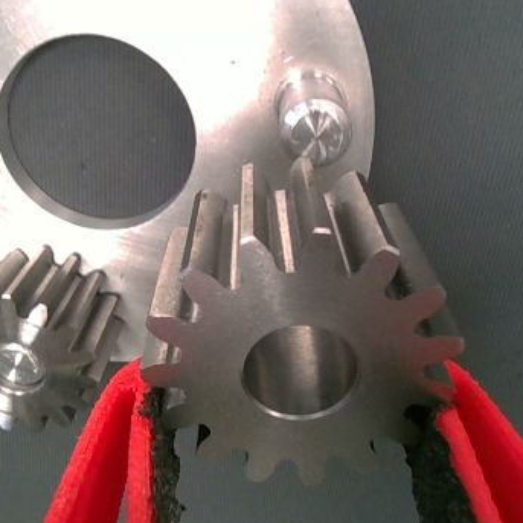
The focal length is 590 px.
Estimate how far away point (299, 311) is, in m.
0.07
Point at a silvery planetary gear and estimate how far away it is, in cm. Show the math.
Pixel: (287, 348)
Edge pixels: (195, 204), (374, 453)
Size in the image = sqrt((374 - 195)**2 + (453 - 204)**2) = 307 px
Physical size ~ 4.4 cm
Distance from the camera = focal length * physical size / size in the image = 590 * 4.4 / 307 = 8.5 cm
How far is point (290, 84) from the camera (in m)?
0.14
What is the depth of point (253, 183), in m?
0.09
